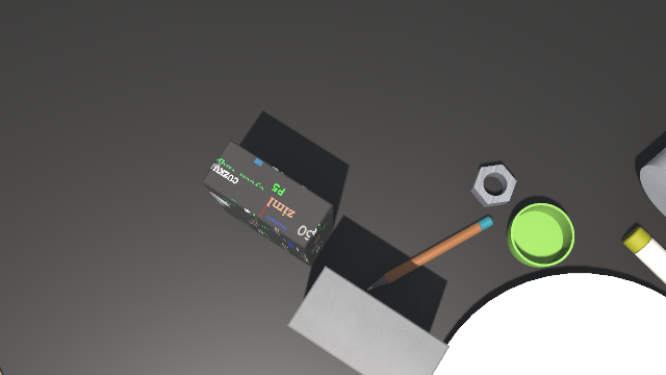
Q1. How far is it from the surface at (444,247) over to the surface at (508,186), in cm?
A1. roughly 6.0 cm

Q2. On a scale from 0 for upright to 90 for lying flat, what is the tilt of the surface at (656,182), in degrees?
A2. roughly 0 deg

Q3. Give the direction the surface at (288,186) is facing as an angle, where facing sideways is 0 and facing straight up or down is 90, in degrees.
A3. roughly 90 deg

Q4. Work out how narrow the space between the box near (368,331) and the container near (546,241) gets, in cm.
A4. roughly 8.4 cm

